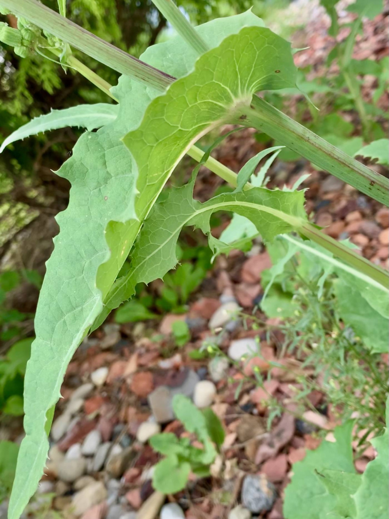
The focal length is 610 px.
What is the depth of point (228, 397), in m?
0.503
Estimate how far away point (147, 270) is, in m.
0.258
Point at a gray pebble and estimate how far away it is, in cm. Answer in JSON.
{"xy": [258, 493], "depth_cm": 41.6}
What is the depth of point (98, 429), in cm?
54.6
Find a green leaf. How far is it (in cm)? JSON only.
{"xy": [92, 247], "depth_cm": 24.4}
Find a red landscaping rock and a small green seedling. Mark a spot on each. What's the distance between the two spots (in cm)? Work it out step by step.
Red landscaping rock: pixel (276, 439), depth ≈ 44.7 cm
Small green seedling: pixel (183, 447), depth ≈ 45.6 cm
Difference across the image ≈ 7.0 cm
Depth difference = 45.6 - 44.7 = 0.9 cm
Distance = sqrt(difference across the image^2 + depth difference^2) = sqrt(7.0^2 + 0.9^2) = 7.1 cm
